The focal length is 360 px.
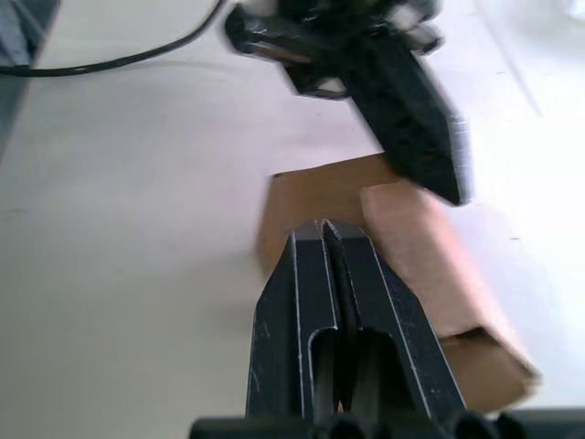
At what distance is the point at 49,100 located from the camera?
0.753 feet

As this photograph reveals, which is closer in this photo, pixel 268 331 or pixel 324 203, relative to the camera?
pixel 268 331

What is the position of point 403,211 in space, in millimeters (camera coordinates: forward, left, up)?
(112, -35, 2)

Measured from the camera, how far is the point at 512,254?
212 millimetres

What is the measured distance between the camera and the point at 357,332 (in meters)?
0.061

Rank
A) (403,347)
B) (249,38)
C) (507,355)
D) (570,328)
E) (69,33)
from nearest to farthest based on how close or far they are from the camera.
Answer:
(403,347), (507,355), (249,38), (570,328), (69,33)

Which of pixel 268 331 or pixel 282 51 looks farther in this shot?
pixel 282 51

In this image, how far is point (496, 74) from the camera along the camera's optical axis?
308 mm

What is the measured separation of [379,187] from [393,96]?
0.124ft

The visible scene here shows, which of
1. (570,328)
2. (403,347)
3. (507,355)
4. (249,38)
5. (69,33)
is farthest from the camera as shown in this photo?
(69,33)

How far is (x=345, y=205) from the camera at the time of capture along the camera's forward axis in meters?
0.114

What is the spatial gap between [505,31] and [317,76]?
0.300 meters

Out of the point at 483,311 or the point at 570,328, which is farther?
the point at 570,328

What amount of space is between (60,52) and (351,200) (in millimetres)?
256

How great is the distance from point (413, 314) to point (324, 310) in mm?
16

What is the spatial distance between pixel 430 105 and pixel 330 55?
0.046 meters

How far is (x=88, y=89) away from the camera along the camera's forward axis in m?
0.238

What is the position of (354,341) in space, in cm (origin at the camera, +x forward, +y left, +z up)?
(6.2, -1.1, -2.2)

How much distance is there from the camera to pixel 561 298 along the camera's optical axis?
0.656ft

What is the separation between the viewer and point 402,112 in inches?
5.07

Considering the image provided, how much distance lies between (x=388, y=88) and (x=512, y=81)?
0.796ft

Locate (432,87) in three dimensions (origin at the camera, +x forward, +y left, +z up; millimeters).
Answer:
(128, -50, 47)

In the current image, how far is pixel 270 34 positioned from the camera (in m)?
0.131
